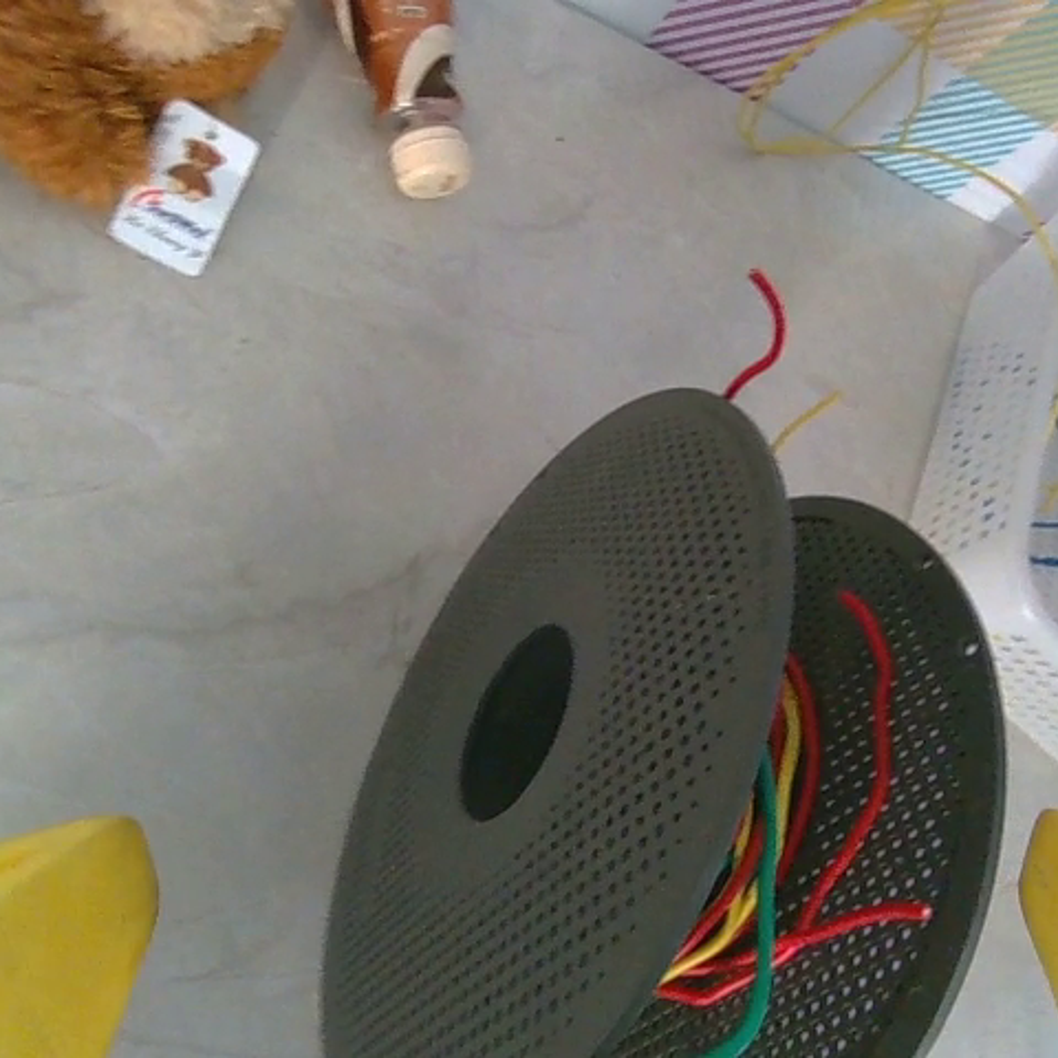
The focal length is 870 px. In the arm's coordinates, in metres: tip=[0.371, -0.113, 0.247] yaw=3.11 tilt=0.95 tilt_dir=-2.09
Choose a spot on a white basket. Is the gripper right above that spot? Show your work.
White basket: pixel (1001, 508)
Where the gripper would land: (195, 850)
Gap right in the image ≈ 0.317 m
Gap up in the image ≈ 0.146 m
Image right, in the arm's axes = (cos(yaw), sin(yaw)) = (cos(3.11), sin(3.11)) = (-1.000, 0.032)
Image up, in the arm's axes = (-sin(yaw), cos(yaw)) = (-0.032, -1.000)
Move = gap right * image right + gap up * image up = 0.317 * (-1.000, 0.032) + 0.146 * (-0.032, -1.000) = (-0.322, -0.136) m
Target = tip + move = (0.371, -0.113) + (-0.322, -0.136) = (0.049, -0.249) m
Distance to move = sqrt((-0.322)^2 + (-0.136)^2) = 0.350 m
Lined up (within 0.02 m)? 0.350 >= 0.02, so no
